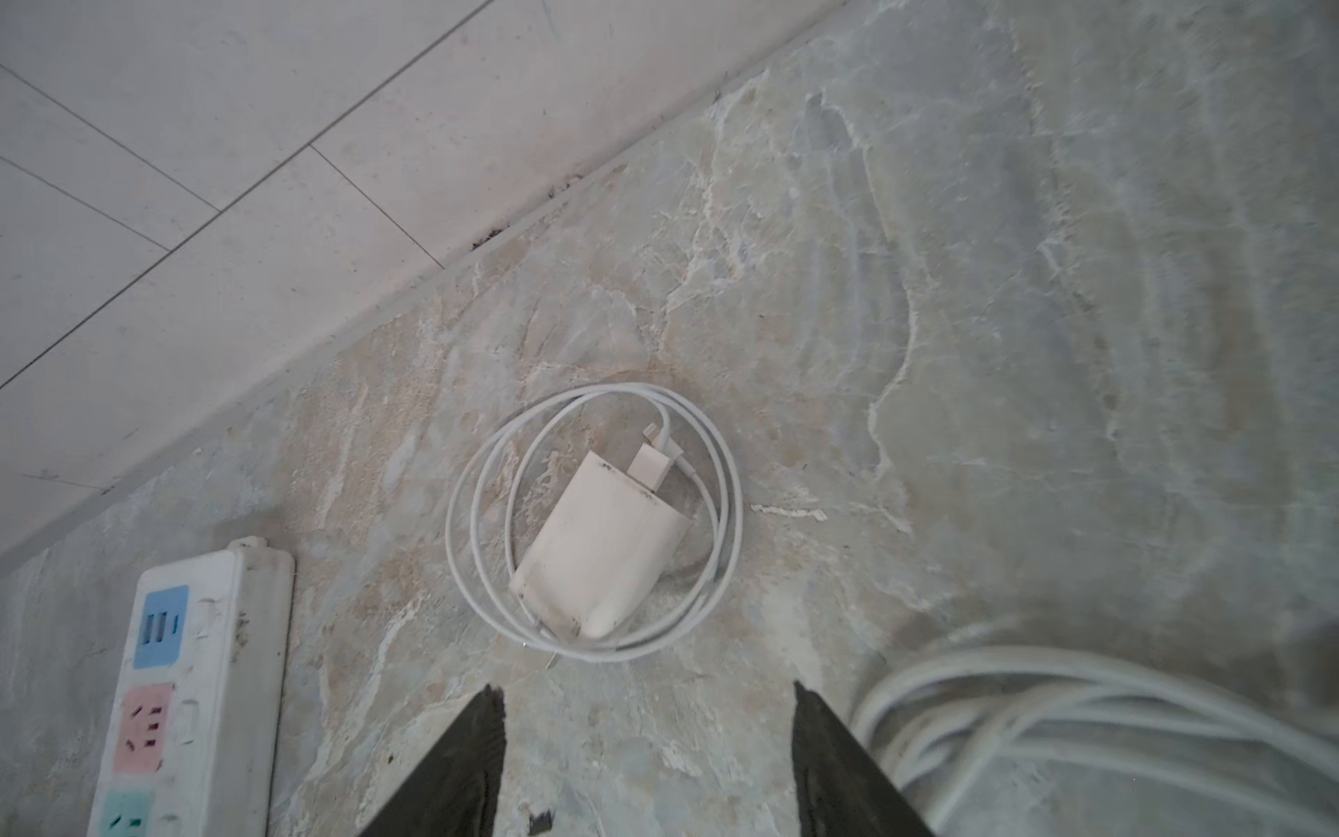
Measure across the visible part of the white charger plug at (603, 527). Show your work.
Real span ≈ 4.7 cm
Edge pixels: (559, 499), (666, 566)
Apparent span = √((666 − 559)² + (566 − 499)²) = 126 px
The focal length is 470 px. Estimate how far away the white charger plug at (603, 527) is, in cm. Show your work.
Distance from the camera = focal length × real span ÷ apparent span = 470 × 4.7 ÷ 126 = 17.5 cm
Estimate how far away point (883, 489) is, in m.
0.168
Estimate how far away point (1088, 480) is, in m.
0.149
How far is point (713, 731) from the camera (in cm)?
16.7
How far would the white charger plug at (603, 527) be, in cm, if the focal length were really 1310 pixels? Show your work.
Distance from the camera = focal length × real span ÷ apparent span = 1310 × 4.7 ÷ 126 = 48.9 cm
